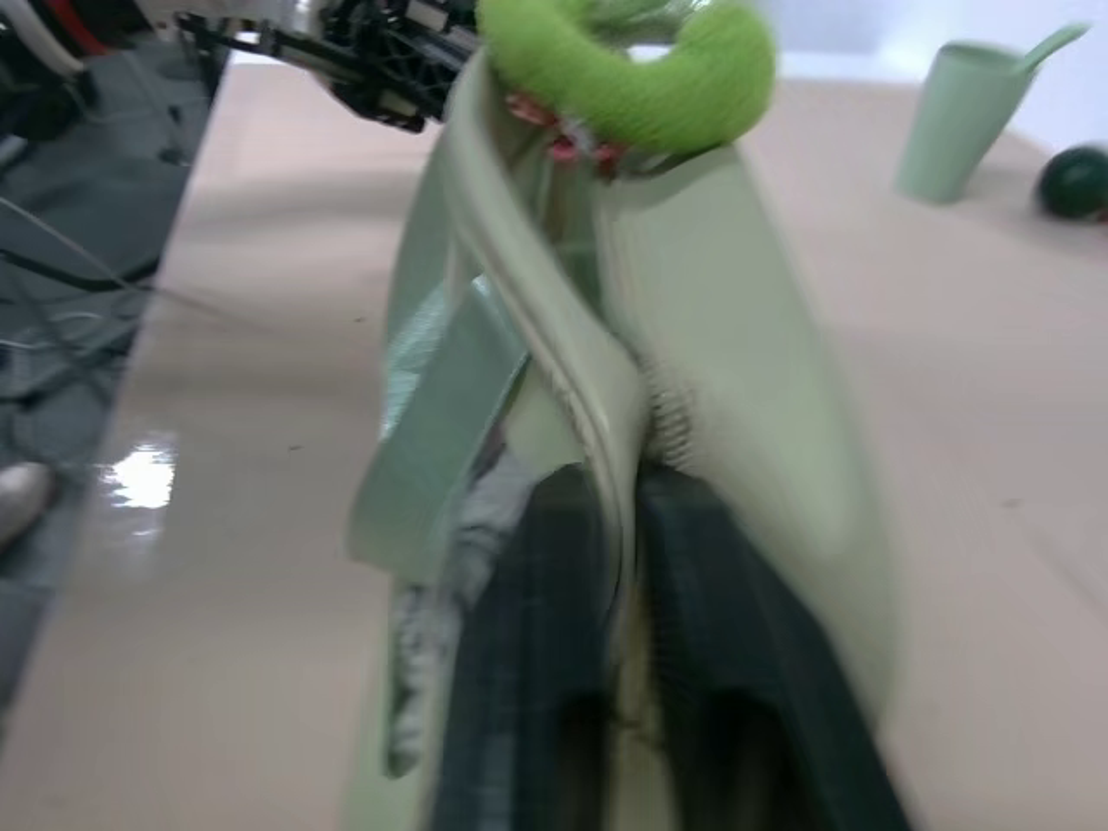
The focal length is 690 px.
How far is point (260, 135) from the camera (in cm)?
50.5
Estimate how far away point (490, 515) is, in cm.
10.8
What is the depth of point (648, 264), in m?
0.12
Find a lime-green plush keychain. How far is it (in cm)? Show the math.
Location: (695, 99)
Opposite edges: (502, 77), (773, 77)
Size in the image = 773 − 502 = 271 px
True size ≈ 5.4 cm
Distance from the camera = focal length × true size / size in the image = 690 × 5.4 / 271 = 13.7 cm
